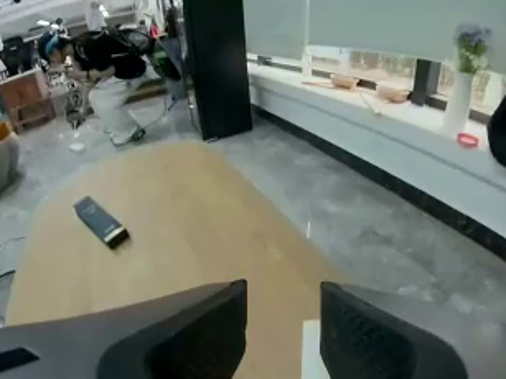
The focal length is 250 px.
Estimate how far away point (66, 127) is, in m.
2.32
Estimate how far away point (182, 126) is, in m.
2.05
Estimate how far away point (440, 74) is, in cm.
107.9
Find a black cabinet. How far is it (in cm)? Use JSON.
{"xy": [216, 61], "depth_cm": 152.2}
